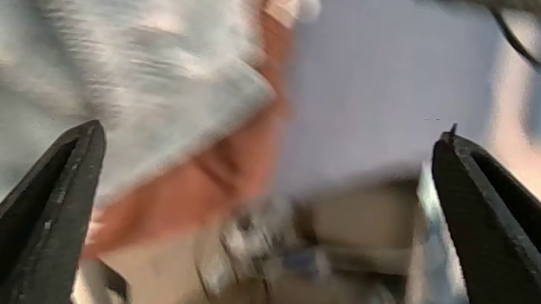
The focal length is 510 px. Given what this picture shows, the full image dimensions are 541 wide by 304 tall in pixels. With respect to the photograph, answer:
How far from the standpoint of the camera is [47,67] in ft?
0.98

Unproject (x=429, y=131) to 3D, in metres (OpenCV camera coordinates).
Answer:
(0.304, -0.041, 1.020)

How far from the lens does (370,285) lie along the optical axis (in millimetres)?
1588

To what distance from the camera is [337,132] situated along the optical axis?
0.74m

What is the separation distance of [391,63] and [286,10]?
0.37 m

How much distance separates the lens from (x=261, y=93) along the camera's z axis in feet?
1.51

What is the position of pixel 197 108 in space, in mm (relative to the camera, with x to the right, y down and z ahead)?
(-64, -38, 437)

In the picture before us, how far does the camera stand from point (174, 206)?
1.562ft

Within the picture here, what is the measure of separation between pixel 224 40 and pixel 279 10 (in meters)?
0.09

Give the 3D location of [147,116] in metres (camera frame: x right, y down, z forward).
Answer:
(-0.098, -0.028, 0.396)

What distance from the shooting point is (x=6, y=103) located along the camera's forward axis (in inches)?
10.95

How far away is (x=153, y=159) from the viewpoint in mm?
414

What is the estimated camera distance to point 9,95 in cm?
27.9

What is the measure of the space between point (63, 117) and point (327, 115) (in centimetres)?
45.0

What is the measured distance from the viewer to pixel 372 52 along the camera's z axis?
0.77 meters
